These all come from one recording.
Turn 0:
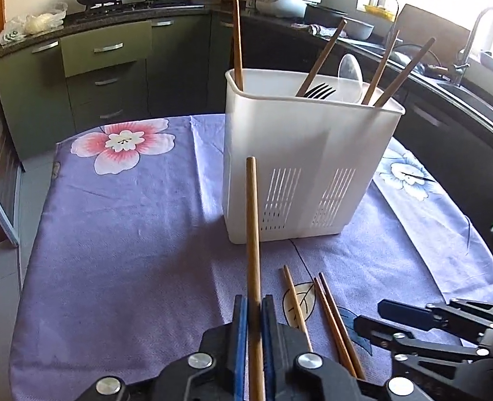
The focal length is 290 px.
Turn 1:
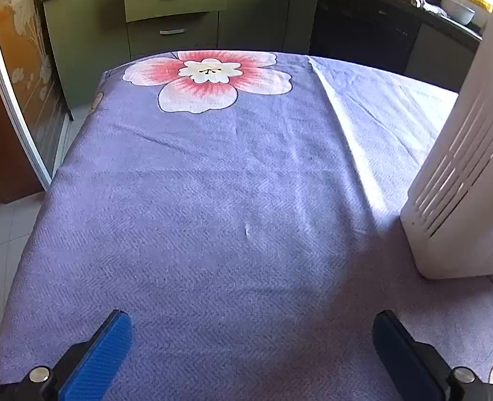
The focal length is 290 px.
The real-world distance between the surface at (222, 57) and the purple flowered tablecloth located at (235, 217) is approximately 22 centimetres.
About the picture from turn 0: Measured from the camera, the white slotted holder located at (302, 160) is 23 centimetres away.
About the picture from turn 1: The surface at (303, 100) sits 24 centimetres from the camera.
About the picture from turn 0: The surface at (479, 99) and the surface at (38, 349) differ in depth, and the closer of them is the surface at (38, 349).
